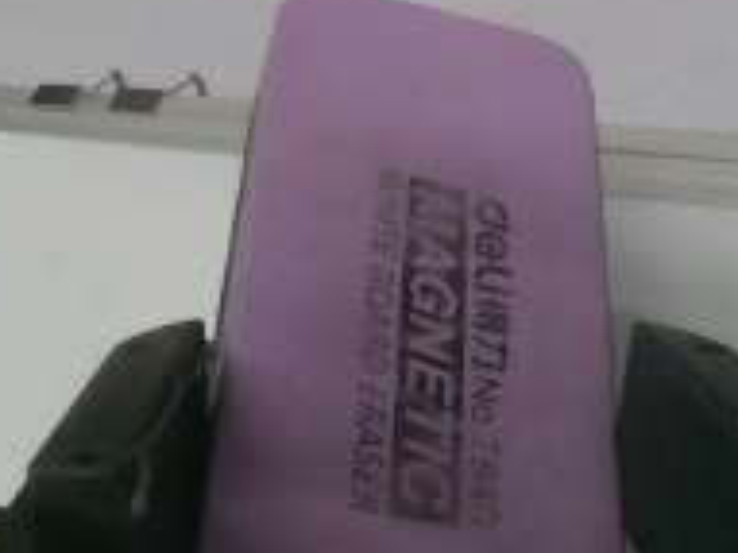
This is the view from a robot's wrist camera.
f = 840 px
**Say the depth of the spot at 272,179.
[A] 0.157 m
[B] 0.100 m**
[B]

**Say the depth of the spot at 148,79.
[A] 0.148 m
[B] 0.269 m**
[B]

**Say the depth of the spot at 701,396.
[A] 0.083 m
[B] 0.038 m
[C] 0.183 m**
[A]

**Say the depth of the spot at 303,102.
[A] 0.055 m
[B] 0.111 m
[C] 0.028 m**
[B]

